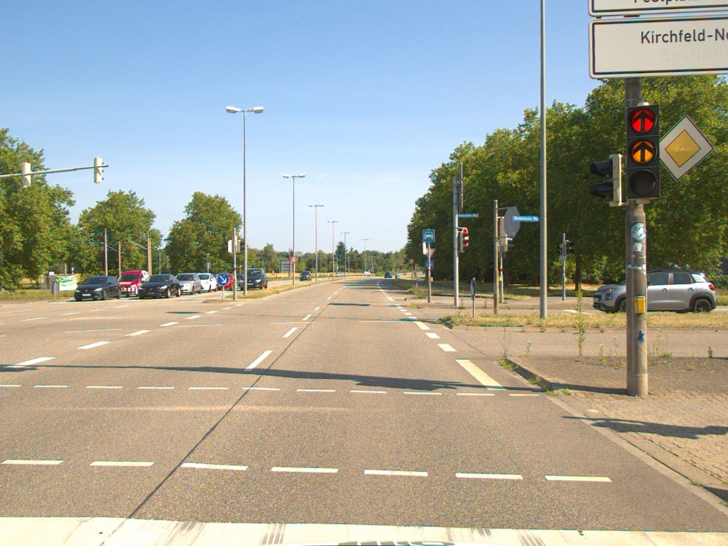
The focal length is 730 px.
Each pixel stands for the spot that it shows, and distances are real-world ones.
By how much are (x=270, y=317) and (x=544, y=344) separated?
11.1 m

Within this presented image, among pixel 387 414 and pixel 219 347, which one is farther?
pixel 219 347

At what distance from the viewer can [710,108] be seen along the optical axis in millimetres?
44201

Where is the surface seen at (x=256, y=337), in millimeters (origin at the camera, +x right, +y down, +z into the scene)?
(-2508, 1435, 17091)

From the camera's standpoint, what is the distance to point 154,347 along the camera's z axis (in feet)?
48.7

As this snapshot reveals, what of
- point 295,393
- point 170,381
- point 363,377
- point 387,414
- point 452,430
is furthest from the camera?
point 363,377

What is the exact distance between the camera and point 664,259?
48.8 meters

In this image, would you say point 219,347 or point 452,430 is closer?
point 452,430

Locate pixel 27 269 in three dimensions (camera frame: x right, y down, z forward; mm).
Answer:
(-30718, -332, 66892)

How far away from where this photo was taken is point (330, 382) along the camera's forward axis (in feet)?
33.7

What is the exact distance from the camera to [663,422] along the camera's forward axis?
7707mm

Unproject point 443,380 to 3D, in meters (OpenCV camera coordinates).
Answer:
(1.15, 1.49, 10.68)

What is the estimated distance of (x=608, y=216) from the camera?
48.5m

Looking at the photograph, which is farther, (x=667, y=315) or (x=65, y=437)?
(x=667, y=315)

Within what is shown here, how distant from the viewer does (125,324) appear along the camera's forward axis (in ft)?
69.0

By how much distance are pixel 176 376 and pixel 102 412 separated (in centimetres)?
265

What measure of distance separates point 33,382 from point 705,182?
145 ft

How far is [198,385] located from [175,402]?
1.31 meters

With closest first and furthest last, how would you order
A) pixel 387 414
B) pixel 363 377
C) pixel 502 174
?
pixel 387 414 → pixel 363 377 → pixel 502 174

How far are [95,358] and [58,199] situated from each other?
6151cm

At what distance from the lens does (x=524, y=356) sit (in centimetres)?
1320

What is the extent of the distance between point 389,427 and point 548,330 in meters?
13.0

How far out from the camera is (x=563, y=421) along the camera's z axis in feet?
25.3
